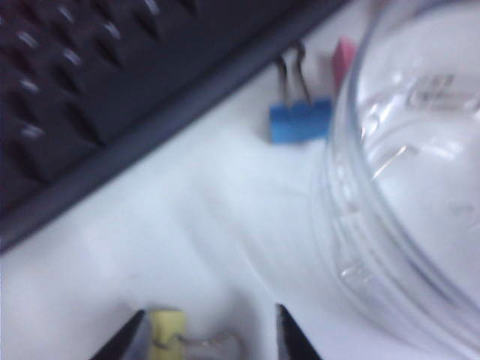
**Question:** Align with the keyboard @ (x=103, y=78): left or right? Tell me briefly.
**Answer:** From the hand's current position, the keyboard @ (x=103, y=78) is to the left.

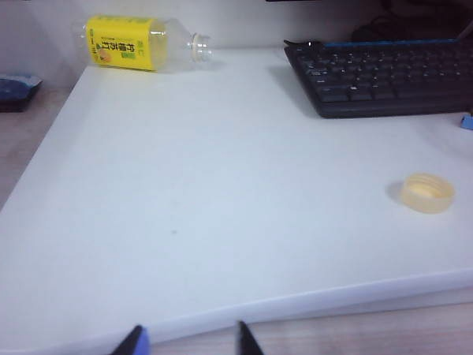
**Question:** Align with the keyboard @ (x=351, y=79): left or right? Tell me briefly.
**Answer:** From the hand's current position, the keyboard @ (x=351, y=79) is to the right.

